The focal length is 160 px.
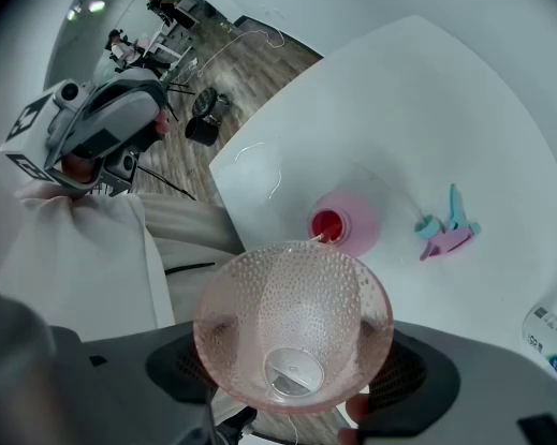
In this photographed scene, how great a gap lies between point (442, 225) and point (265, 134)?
0.33m

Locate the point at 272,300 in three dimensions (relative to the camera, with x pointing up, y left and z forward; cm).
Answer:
(-3.9, 0.4, 7.6)

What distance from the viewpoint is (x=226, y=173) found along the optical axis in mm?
356

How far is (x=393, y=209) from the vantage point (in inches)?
7.70

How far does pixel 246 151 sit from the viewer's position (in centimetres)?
32.8

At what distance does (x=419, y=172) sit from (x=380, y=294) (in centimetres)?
21.8

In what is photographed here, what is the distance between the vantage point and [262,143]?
12.15 inches

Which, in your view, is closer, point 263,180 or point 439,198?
point 439,198

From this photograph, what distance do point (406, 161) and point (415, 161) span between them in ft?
0.05

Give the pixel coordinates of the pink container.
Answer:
(345, 224)

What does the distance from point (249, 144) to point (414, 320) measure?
0.43m

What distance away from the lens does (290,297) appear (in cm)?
7.5

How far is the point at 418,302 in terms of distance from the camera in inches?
6.70

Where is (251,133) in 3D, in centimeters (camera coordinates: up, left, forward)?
(18.5, 5.7, 32.1)

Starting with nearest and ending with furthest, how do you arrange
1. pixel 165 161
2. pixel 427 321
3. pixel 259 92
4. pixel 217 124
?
1. pixel 427 321
2. pixel 259 92
3. pixel 217 124
4. pixel 165 161

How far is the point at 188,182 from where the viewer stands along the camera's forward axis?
1.81 metres

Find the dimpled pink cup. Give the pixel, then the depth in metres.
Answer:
[291,310], 0.075 metres

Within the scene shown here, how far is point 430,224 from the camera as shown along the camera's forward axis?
148mm

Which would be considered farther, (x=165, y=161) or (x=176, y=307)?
(x=165, y=161)
